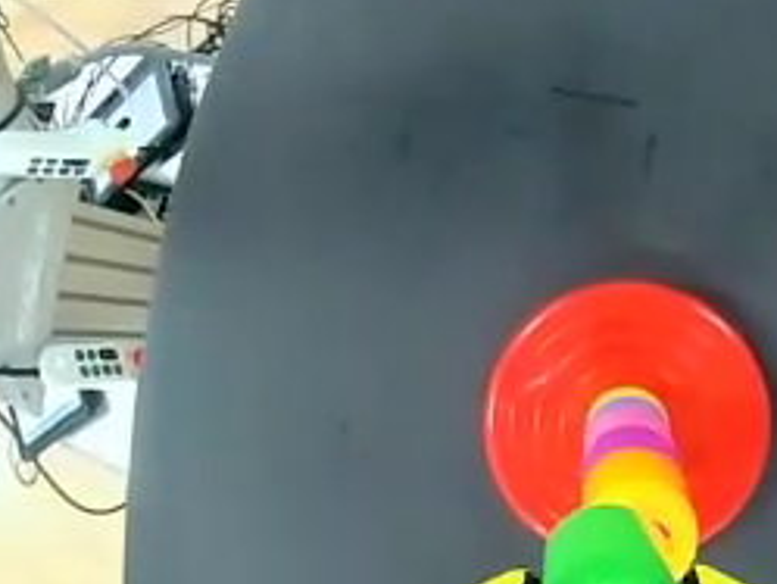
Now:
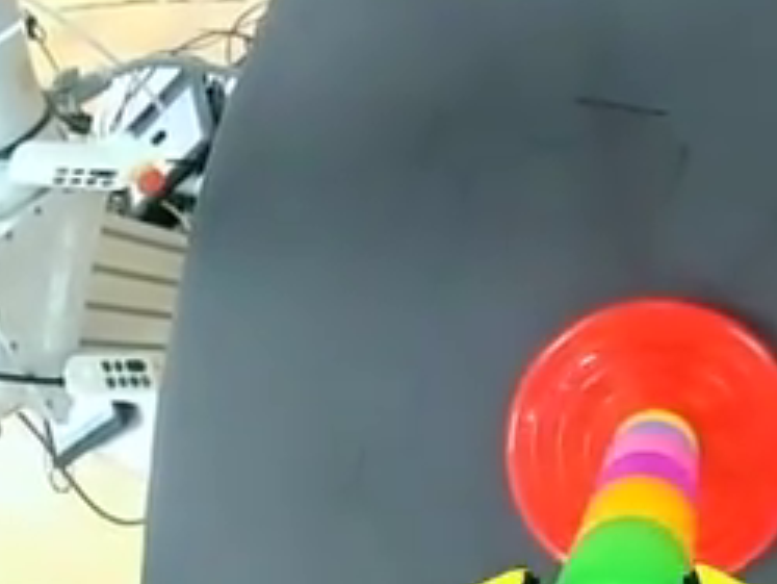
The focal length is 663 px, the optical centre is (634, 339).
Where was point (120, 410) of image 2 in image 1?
[87, 398]
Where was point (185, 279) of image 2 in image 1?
[162, 268]
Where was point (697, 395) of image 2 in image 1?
[667, 372]
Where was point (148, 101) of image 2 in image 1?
[111, 87]
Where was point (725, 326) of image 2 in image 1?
[693, 307]
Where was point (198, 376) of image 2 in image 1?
[178, 366]
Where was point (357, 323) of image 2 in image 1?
[337, 309]
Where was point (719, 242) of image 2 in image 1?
[687, 228]
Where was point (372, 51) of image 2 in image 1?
[349, 42]
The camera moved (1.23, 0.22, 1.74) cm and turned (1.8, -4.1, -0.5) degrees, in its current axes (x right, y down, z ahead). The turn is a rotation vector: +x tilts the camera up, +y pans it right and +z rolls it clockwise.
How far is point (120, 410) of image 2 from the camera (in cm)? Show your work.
In image 1: (87, 398)
Lens distortion: too large to triangulate
Estimated depth ~ 80.0 cm
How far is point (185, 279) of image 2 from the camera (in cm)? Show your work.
In image 1: (162, 268)
Lens distortion: too large to triangulate
Estimated depth ~ 40.3 cm
